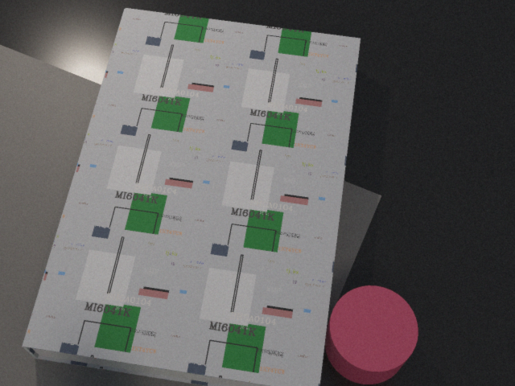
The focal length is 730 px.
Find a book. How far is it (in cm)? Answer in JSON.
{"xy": [203, 207], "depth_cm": 45.2}
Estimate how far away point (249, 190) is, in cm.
45.8
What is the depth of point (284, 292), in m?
0.428
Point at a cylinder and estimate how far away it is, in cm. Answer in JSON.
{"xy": [370, 334], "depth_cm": 41.4}
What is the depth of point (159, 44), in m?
0.507
